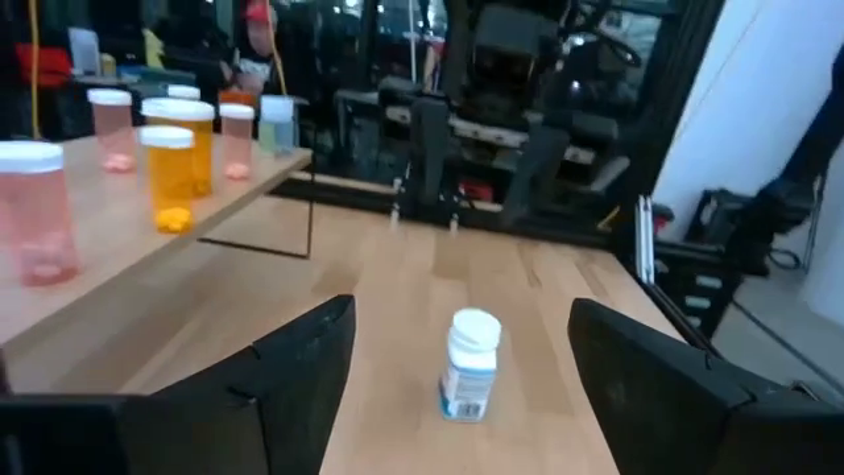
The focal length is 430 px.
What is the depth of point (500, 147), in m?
0.36
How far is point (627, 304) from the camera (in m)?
0.57
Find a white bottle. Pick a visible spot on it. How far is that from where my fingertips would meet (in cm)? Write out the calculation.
Where the fingertips would meet: at (465, 316), depth ≈ 11.0 cm
White bottle: at (467, 380), depth ≈ 33.8 cm
Forward = object depth - fingertip depth = 33.8 - 11.0 = 22.8 cm
Right of the fingertips ≈ 2.3 cm
Down from the fingertips ≈ 9.1 cm
Straight-line distance = √(forward² + right² + down²) = √(22.8² + 2.3² + 9.1²) = 24.7 cm
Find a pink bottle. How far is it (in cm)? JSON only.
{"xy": [110, 100], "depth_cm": 34.8}
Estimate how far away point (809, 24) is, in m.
2.00
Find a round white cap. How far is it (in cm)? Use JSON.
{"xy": [160, 136], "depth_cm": 25.6}
